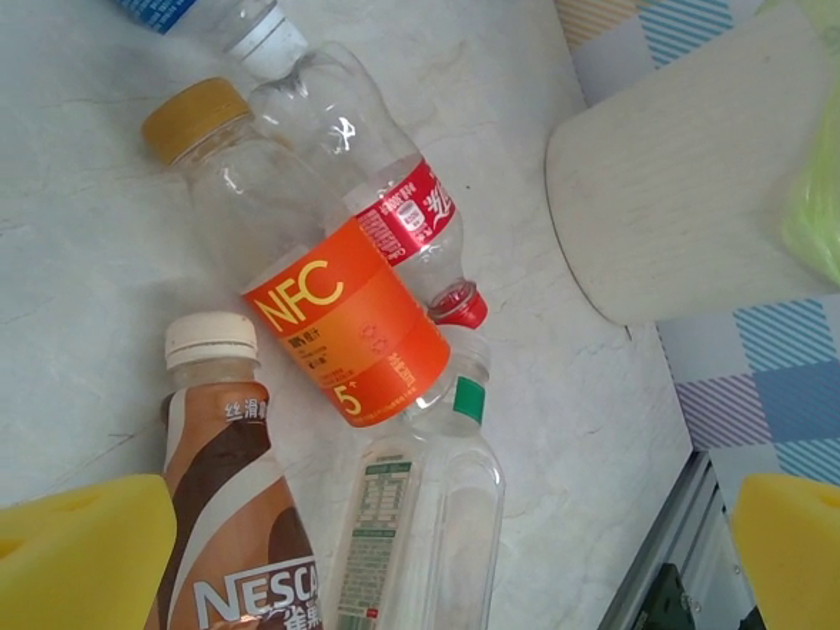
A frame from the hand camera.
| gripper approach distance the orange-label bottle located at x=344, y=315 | 12.4cm |
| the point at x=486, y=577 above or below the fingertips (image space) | below |
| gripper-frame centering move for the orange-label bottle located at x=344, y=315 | 4.1cm left / 3.1cm down |
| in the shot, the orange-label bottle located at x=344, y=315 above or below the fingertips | above |
